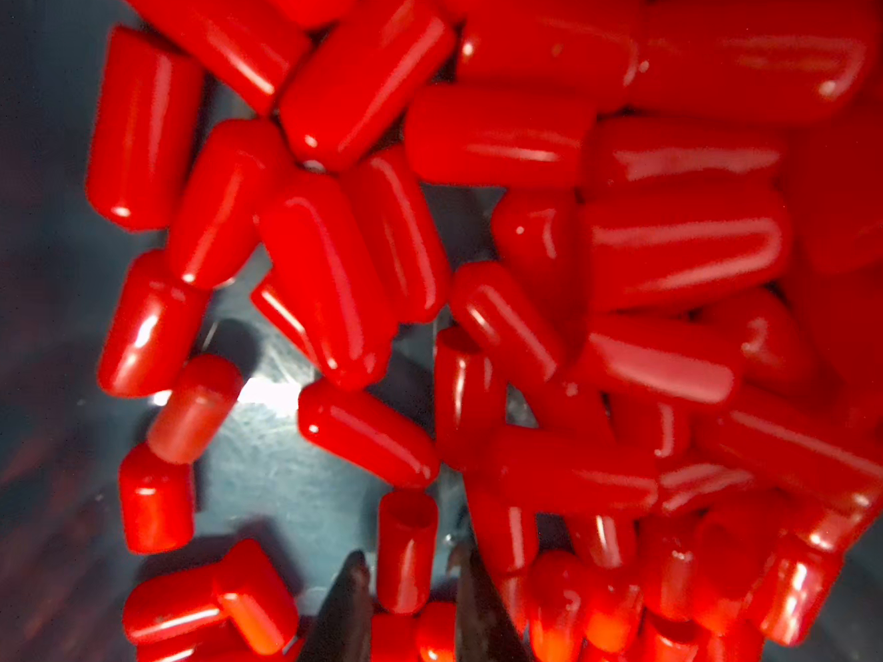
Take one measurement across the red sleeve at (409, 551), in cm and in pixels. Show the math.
Real size ≈ 1.1 cm
Edge pixels: (378, 550), (435, 552)
Apparent size = sqrt((435 - 378)^2 + (552 - 550)^2) = 57 px
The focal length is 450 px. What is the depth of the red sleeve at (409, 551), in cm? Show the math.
Distance from the camera = focal length * real size / apparent size = 450 * 1.1 / 57 = 8.7 cm
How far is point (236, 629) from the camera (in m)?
0.103
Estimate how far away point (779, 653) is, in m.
0.100
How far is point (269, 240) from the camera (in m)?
0.057
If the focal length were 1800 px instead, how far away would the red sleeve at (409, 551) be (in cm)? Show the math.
Distance from the camera = focal length * real size / apparent size = 1800 * 1.1 / 57 = 34.7 cm
